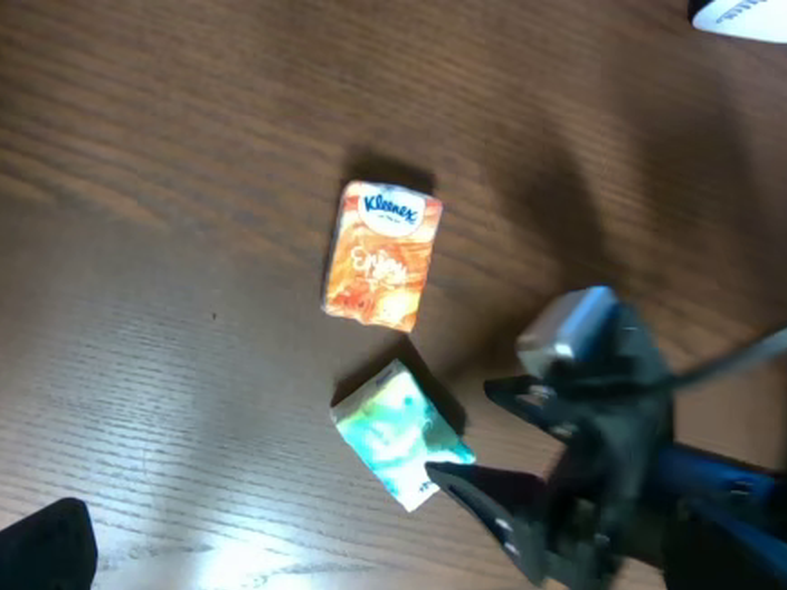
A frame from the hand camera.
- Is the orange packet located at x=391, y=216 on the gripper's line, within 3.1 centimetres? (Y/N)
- Y
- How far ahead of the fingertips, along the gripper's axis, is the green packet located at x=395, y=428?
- 20.2 centimetres
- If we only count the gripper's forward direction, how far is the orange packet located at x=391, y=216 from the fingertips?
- 23.4 centimetres
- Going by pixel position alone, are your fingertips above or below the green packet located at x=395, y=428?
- below
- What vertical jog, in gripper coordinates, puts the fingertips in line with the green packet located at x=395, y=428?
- down by 12.4 centimetres
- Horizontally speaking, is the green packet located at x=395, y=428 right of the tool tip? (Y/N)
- Y
